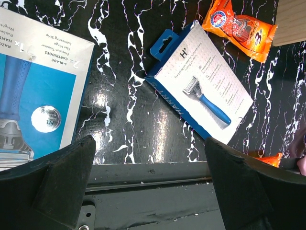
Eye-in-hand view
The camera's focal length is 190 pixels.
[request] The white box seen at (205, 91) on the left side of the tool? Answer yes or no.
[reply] No.
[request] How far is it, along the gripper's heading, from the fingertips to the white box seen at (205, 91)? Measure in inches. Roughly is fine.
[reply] 5
